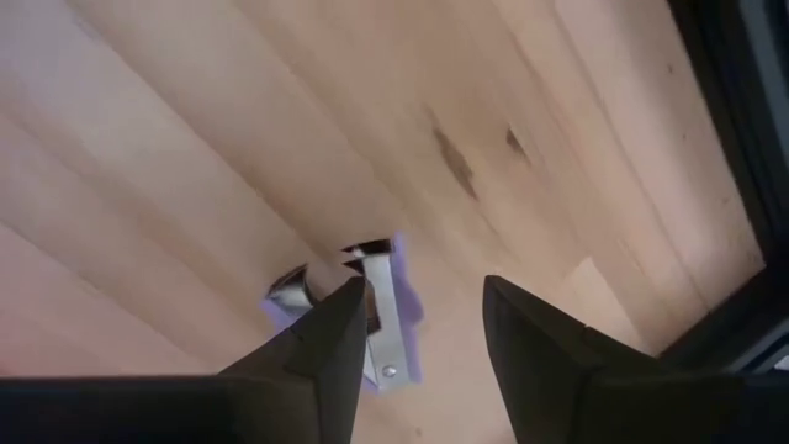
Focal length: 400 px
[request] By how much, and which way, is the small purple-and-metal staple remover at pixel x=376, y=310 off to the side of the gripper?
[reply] left: 0.015 m
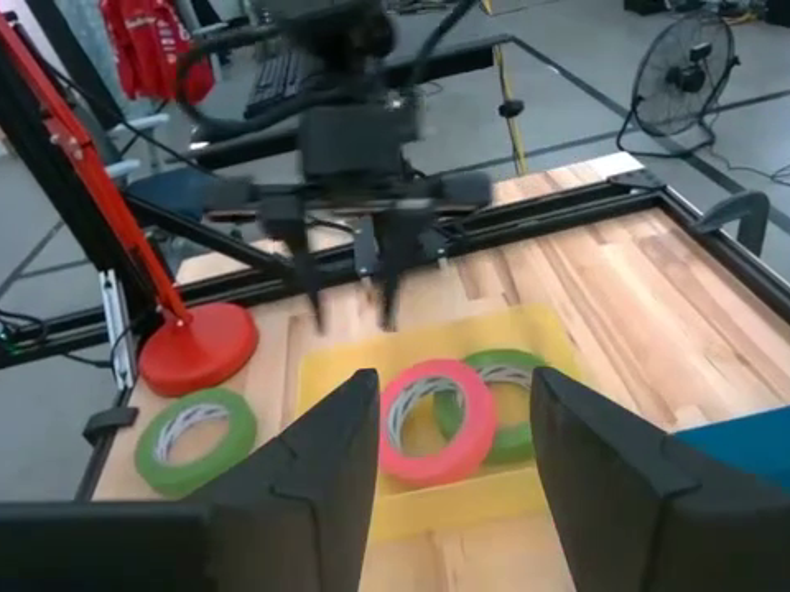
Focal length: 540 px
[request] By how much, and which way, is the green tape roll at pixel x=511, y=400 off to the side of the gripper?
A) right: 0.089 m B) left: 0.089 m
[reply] A)
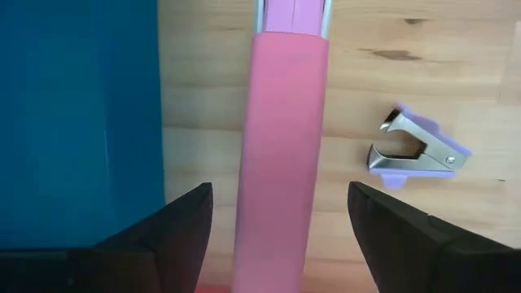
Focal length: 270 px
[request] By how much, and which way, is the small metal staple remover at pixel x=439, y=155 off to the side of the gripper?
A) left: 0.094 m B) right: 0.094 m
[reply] B)
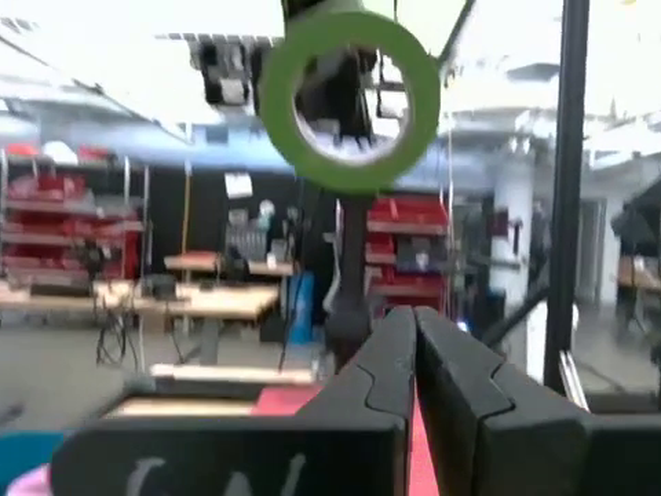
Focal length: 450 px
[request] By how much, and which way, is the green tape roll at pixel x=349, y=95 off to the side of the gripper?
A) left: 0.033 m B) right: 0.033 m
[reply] A)
